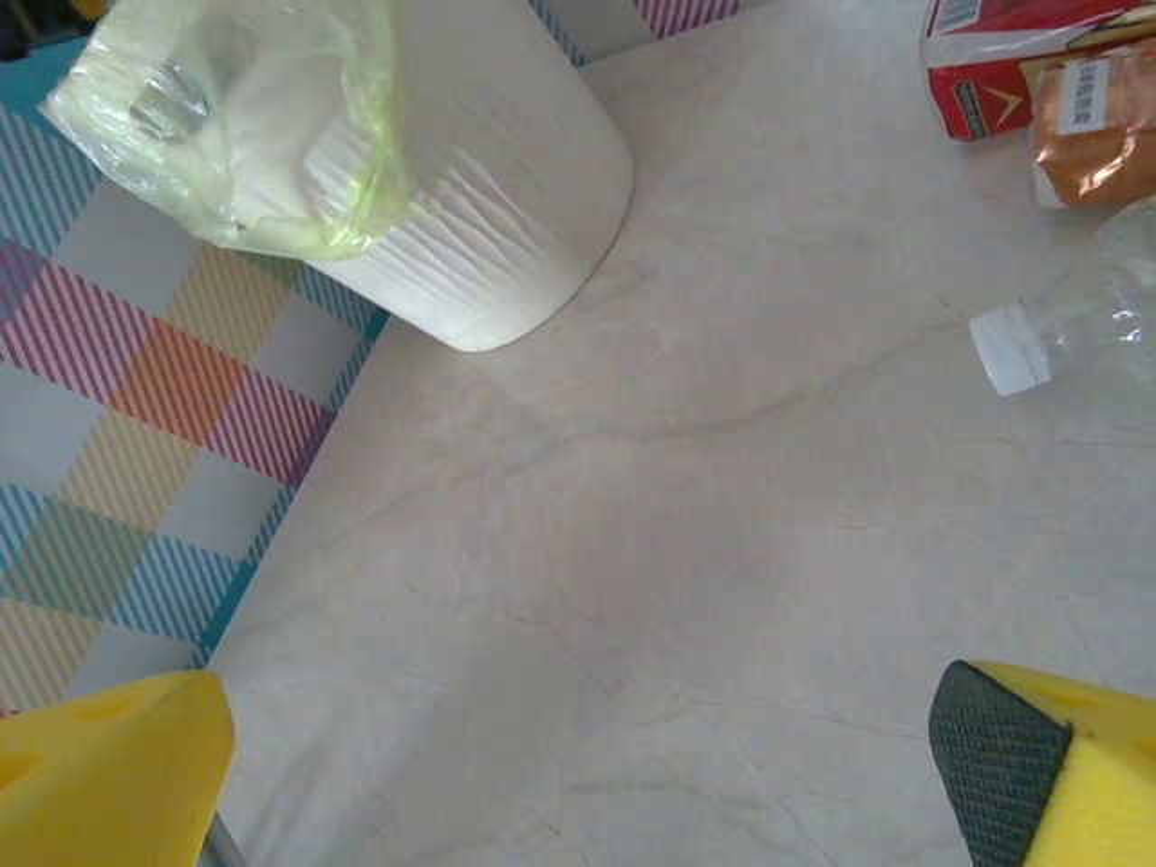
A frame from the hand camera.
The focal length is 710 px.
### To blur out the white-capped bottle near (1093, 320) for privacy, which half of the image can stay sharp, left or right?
left

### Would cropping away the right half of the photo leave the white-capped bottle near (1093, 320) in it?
no

